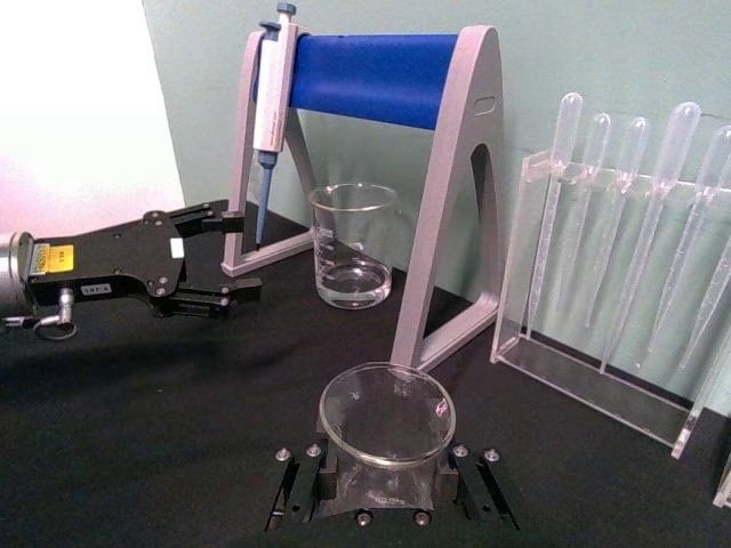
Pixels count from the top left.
1. Find the depth of the spot at (479, 357). Answer in a sentence.
Its depth is about 416 millimeters.
2. Roughly how far is the spot at (687, 325) from the spot at (331, 145) in the actual scene? Answer in a sentence.
I get 441 millimeters.
3. The spot at (556, 405) or the spot at (155, 73), farther from camera? Answer in a sentence.
It's the spot at (155, 73).
4. Okay, the spot at (106, 66) versus the spot at (288, 281): which one's closer to the camera? Answer in a sentence.
The spot at (288, 281) is closest.
5. Estimate the distance that separates the spot at (556, 405) and the spot at (155, 73). Tell me briefly.
Best guess: 973 millimeters.
6. Could you estimate how far the spot at (331, 145) is from the camera? Tell me briefly.
598 millimeters from the camera.
7. Where along the depth axis is the spot at (687, 325), counting from the camera? Answer in a sentence.
The depth is 351 millimeters.
